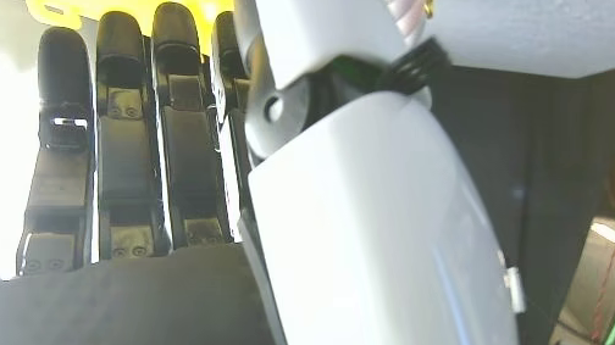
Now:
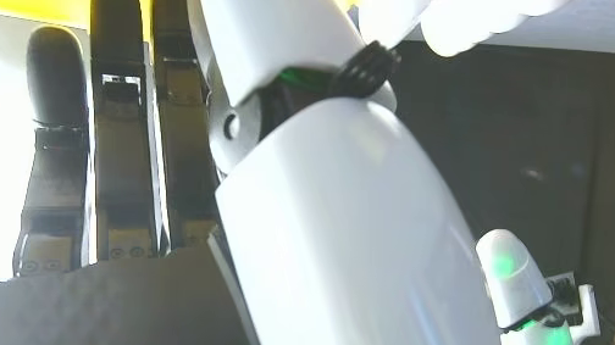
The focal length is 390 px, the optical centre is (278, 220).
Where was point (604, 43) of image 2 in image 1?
[532, 64]
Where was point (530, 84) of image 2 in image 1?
[472, 103]
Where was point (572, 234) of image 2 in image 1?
[511, 244]
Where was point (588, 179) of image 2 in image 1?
[524, 193]
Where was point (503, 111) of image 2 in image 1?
[448, 126]
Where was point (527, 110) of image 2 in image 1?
[470, 126]
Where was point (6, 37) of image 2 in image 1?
out of view
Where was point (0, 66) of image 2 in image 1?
out of view
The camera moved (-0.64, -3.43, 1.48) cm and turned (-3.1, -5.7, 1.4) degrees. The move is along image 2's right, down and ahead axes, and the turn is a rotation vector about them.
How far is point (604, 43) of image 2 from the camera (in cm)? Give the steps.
In image 1: (532, 64)
Lens distortion: too large to triangulate
Depth ≈ 45.7 cm
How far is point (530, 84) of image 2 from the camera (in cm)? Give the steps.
In image 1: (472, 103)
Lens distortion: too large to triangulate
Depth ≈ 65.3 cm
